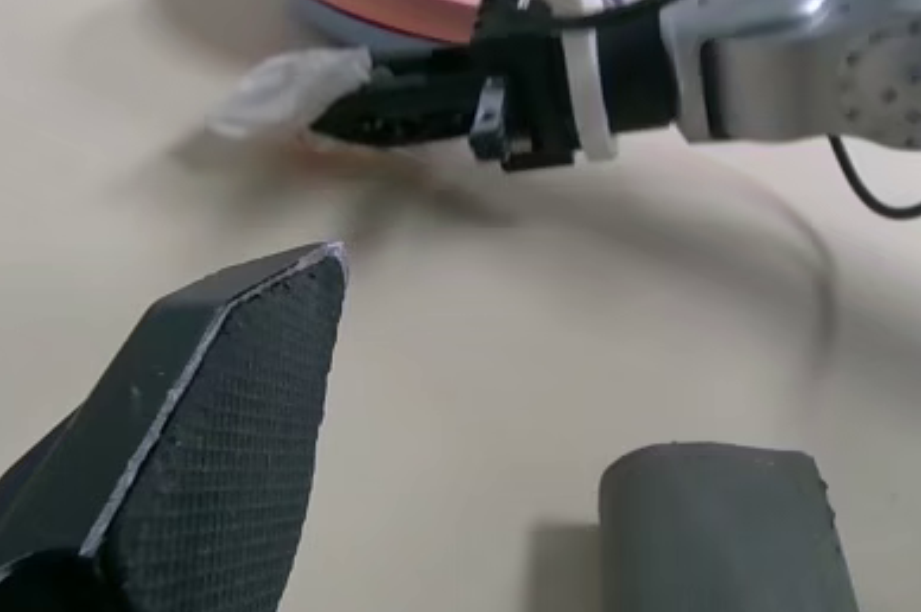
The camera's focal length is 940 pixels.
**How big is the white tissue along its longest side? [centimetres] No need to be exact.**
Somewhere around 5 centimetres.

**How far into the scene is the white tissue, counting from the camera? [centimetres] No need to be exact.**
Around 34 centimetres.

